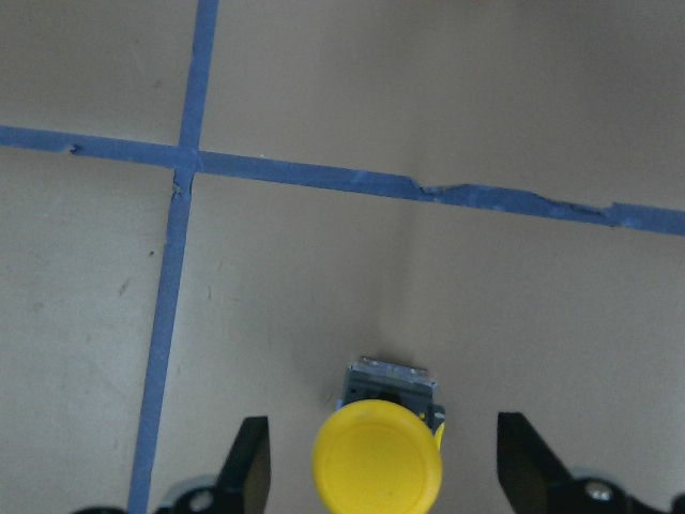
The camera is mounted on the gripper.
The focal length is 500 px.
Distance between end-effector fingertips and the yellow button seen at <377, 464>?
1.4cm.
